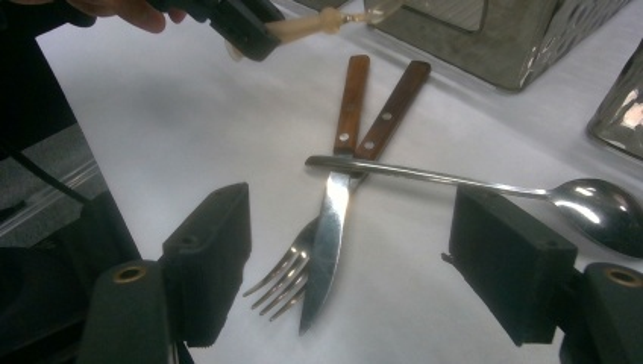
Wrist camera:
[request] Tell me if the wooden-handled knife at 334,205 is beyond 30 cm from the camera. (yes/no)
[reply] no
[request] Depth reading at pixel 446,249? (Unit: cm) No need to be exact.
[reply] It's roughly 17 cm from the lens.
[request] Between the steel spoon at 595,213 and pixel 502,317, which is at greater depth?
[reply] The farther one is the steel spoon at 595,213.
